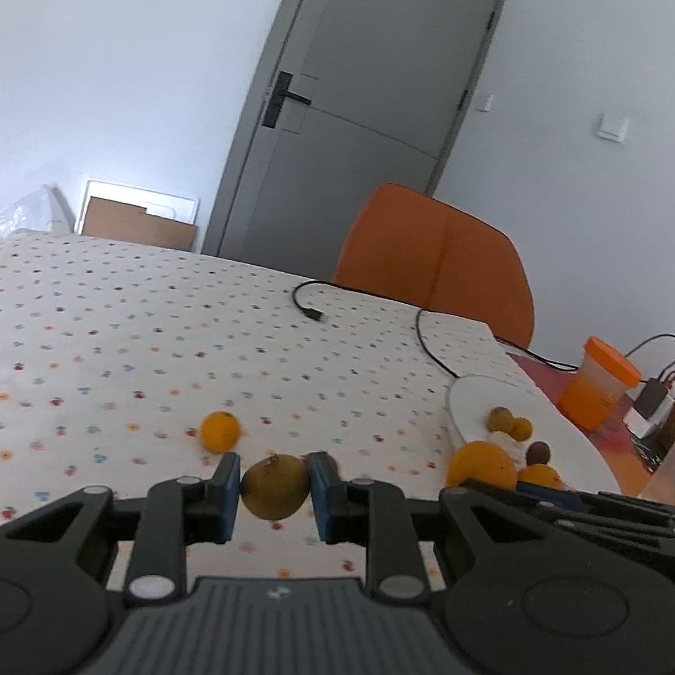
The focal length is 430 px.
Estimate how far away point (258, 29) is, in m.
1.239
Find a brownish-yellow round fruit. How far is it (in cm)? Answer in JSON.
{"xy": [277, 484], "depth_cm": 13.2}
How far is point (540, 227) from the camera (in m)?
1.113
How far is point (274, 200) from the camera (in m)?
1.623
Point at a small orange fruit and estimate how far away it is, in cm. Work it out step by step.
Location: (219, 430)
Edges: (199, 432), (240, 432)
Apparent size = 240 − 199 = 41 px
Actual size ≈ 2.5 cm
Depth = focal length × actual size ÷ apparent size = 430 × 2.5 ÷ 41 = 26.2 cm
